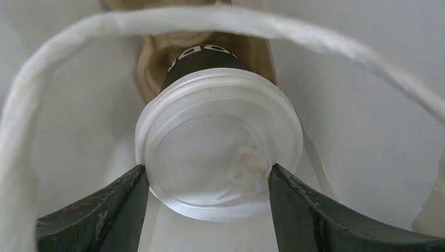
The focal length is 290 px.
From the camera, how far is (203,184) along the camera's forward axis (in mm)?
144

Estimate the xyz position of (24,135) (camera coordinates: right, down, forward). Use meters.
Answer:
(-0.143, 0.007, 0.203)

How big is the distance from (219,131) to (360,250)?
8.5 cm

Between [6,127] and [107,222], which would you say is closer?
[107,222]

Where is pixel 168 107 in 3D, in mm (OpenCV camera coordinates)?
(-24, -8, 129)

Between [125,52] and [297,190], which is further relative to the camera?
[125,52]

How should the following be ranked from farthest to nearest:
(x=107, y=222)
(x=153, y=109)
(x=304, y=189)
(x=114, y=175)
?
(x=114, y=175), (x=153, y=109), (x=304, y=189), (x=107, y=222)

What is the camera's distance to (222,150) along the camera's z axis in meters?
0.138

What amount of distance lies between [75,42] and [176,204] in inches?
5.74

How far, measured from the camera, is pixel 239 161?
14.1cm

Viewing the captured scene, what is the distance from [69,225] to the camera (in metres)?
0.071

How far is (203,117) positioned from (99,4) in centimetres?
16.6

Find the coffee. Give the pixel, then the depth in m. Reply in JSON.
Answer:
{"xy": [219, 143], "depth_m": 0.136}

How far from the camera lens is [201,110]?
129 mm

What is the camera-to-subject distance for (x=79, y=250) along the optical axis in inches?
2.77

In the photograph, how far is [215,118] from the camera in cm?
13.1

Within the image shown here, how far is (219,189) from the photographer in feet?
0.478
